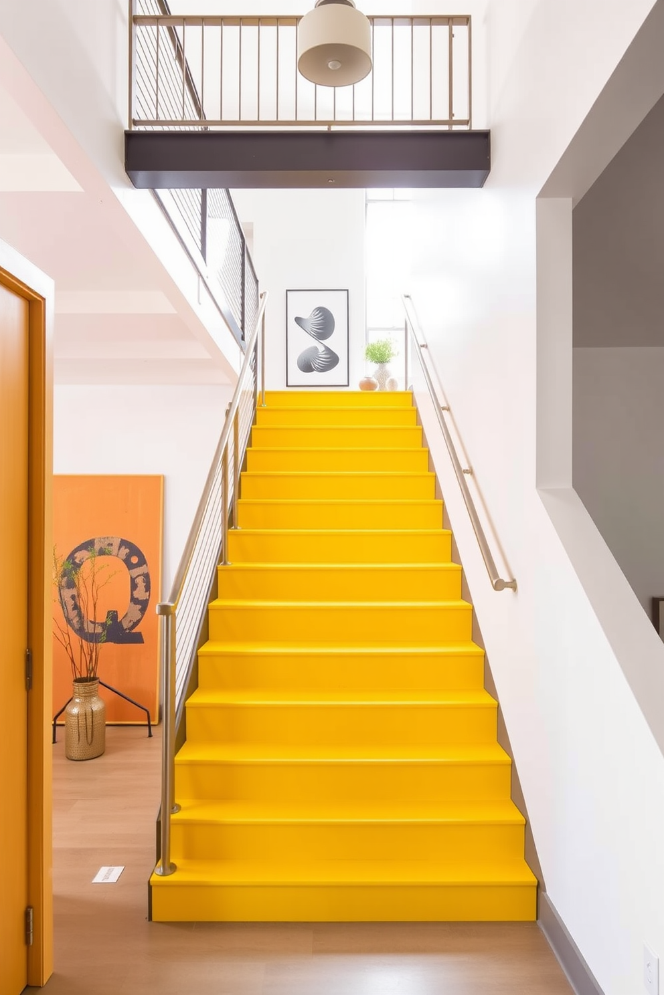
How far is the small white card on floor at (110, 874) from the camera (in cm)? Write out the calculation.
Opposite edges: (92, 882), (124, 867)
True size ≈ 14.8 cm
Apparent size = √((124 - 92)² + (882 - 867)²) = 35 px
Focal length ≈ 680 px
Depth = focal length · true size / apparent size = 680 · 14.8 / 35 = 287.5 cm
